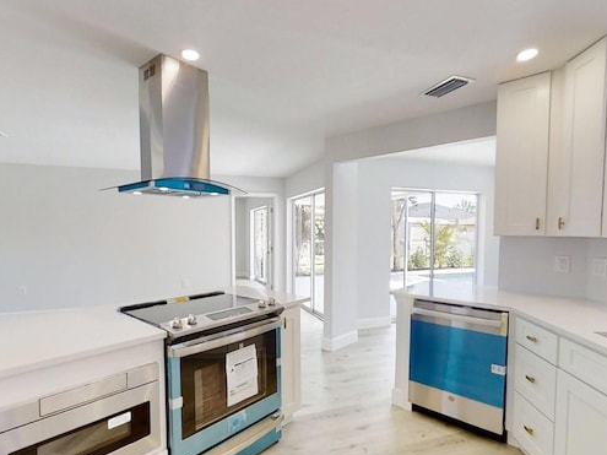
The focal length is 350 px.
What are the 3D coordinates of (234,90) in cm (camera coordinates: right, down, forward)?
(-52, -102, 270)

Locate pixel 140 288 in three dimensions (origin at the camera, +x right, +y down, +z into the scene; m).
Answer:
(-2.69, 1.02, 5.69)

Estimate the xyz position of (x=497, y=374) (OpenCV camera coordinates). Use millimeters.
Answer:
(1263, 970, 2324)

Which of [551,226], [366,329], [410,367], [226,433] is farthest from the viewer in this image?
[366,329]

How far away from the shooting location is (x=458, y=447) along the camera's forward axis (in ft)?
7.61

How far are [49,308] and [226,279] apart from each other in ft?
8.96

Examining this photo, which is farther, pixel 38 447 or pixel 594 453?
pixel 594 453

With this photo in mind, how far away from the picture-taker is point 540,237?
2.68 metres

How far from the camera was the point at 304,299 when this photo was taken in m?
2.62

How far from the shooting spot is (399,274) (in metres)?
5.68

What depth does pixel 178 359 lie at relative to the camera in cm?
170

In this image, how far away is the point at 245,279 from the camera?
934 centimetres

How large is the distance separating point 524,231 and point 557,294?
558mm

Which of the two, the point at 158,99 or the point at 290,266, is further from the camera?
the point at 290,266

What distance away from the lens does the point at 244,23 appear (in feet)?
6.00

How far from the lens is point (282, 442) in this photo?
2.32m

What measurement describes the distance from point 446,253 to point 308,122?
11.9 feet

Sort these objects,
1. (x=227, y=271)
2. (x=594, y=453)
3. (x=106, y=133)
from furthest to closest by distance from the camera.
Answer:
1. (x=227, y=271)
2. (x=106, y=133)
3. (x=594, y=453)

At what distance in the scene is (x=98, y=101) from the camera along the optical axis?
117 inches

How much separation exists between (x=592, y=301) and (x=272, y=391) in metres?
2.19

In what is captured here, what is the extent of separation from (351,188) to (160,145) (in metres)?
2.61

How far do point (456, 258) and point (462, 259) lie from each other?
0.43 ft
